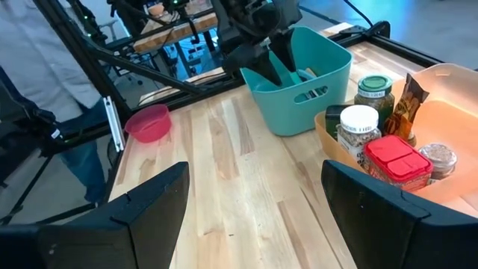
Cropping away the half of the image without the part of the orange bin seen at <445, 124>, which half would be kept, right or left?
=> Right.
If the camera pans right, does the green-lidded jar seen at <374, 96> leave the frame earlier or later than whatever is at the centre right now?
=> Later.
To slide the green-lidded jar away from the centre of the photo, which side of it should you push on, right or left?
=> Left.
